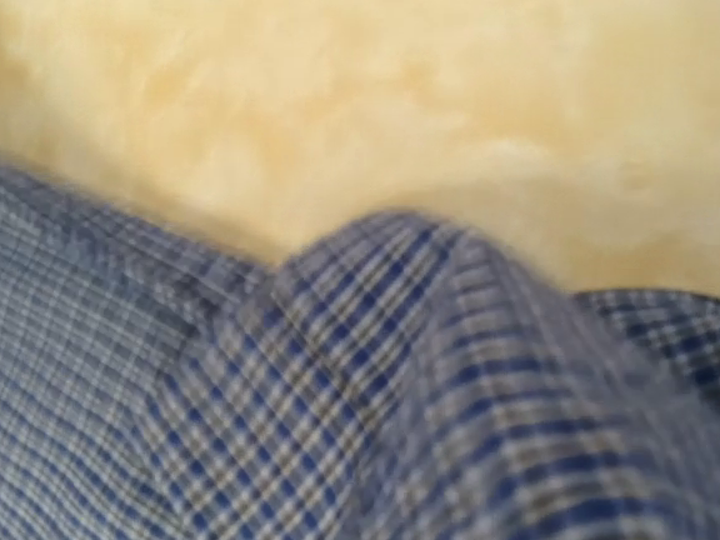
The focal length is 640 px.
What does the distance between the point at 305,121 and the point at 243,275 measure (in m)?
0.048

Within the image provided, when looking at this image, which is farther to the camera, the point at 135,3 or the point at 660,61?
the point at 135,3

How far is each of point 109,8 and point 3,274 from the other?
103 millimetres

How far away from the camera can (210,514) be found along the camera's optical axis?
0.151 m

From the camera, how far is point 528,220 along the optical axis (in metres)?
0.153

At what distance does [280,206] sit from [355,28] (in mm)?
57

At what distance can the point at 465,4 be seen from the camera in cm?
17.0

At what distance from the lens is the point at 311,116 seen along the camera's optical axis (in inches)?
6.98

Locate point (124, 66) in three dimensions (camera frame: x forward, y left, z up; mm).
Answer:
(204, 80, 70)

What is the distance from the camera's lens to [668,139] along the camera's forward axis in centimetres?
14.6

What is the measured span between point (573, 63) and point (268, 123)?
8.6cm

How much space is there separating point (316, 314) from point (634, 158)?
3.36 inches

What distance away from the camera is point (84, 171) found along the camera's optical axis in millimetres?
200

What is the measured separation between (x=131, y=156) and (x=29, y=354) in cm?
7.1

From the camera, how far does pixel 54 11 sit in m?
0.224

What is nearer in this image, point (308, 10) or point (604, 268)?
point (604, 268)

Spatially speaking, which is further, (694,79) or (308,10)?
(308,10)

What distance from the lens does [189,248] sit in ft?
0.570

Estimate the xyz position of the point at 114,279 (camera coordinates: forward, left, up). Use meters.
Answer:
(0.179, 0.072, -0.003)

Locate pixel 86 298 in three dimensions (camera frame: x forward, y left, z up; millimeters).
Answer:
(183, 82, -9)

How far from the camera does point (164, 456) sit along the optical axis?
0.159 meters
